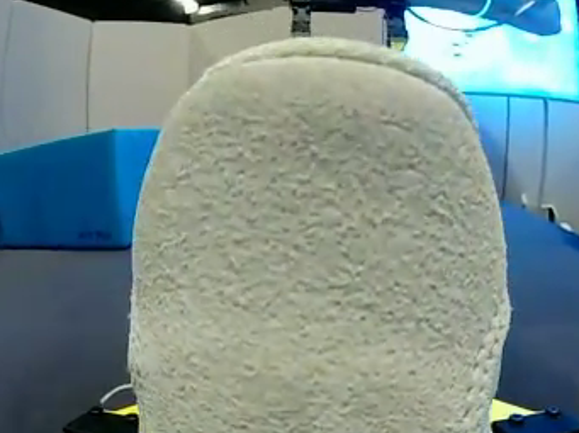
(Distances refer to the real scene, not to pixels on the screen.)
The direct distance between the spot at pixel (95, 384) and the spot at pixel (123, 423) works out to 11.5 centimetres.
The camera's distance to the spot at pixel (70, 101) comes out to 204.9 centimetres.
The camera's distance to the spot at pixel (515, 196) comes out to 192.2 centimetres.
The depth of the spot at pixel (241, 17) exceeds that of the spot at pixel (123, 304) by 216.9 centimetres.
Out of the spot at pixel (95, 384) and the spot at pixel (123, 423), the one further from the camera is the spot at pixel (95, 384).
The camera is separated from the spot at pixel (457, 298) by 4.4 centimetres.
